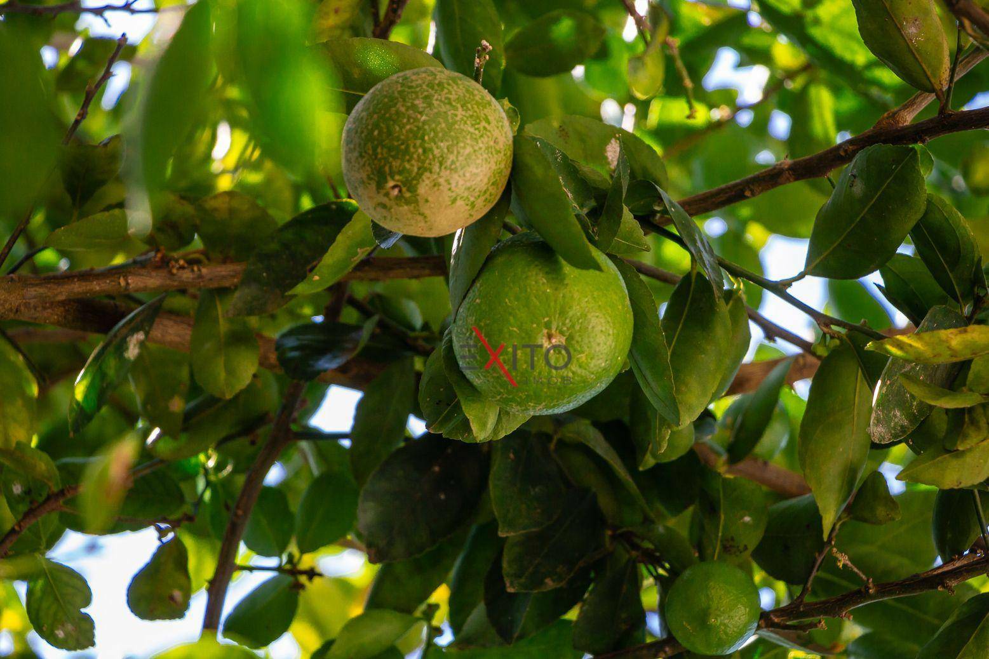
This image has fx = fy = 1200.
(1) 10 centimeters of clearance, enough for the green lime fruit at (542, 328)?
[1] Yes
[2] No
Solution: 1
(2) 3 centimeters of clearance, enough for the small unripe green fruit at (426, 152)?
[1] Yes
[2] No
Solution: 2
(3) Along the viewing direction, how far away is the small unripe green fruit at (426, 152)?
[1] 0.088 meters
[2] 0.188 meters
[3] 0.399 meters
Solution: 3
